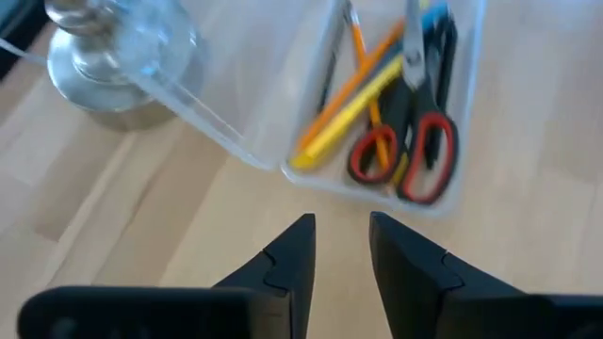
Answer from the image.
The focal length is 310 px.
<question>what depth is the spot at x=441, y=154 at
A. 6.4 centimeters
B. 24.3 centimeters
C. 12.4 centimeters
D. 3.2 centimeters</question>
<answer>B</answer>
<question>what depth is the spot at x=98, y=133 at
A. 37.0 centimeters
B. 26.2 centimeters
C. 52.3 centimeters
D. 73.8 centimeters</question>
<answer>B</answer>
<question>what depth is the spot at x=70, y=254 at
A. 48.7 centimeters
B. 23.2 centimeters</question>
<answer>B</answer>
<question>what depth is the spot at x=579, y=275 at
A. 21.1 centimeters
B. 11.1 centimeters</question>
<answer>A</answer>
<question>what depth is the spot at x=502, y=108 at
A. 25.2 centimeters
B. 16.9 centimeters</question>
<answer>A</answer>
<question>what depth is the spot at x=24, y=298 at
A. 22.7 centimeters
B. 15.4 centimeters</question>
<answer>A</answer>
